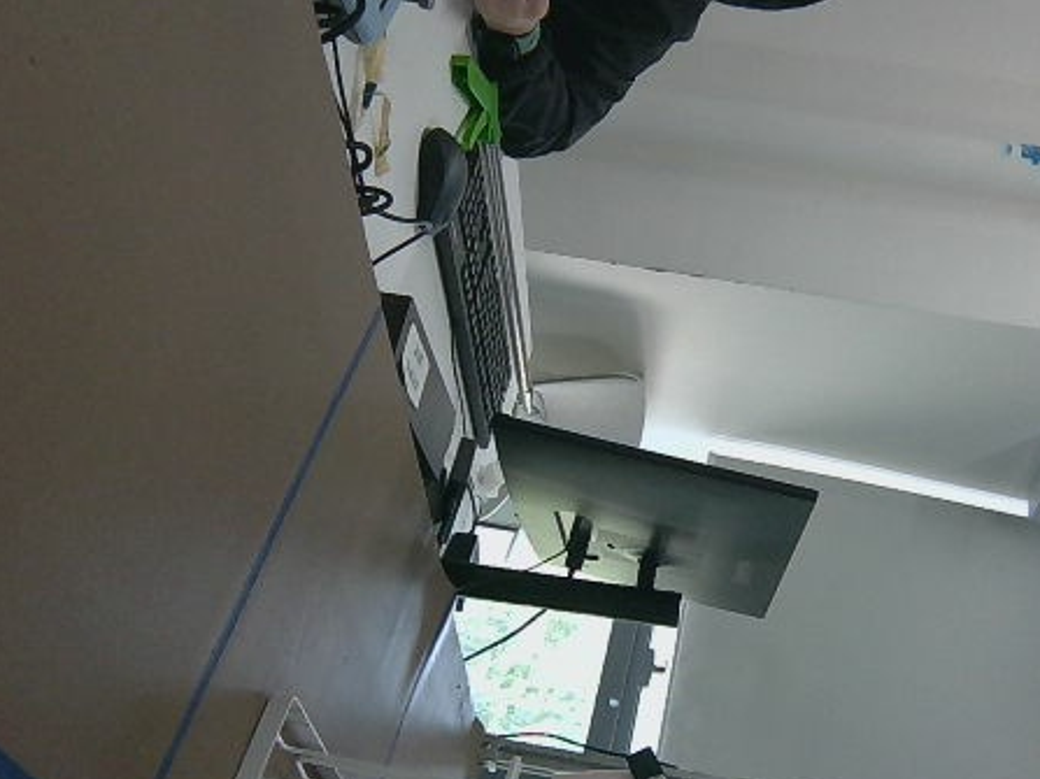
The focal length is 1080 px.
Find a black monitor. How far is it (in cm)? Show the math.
Pixel: (664, 526)
Opposite edges: (513, 503), (784, 568)
Size in pixels = √((784 − 513)² + (568 − 503)²) = 279 px
True size ≈ 31.1 cm
Distance from the camera = focal length × true size / size in pixels = 1080 × 31.1 / 279 = 120.4 cm
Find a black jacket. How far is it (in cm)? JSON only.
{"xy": [617, 8], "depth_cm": 129.1}
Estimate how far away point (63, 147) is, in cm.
40.1
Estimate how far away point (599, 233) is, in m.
2.417
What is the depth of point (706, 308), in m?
2.445
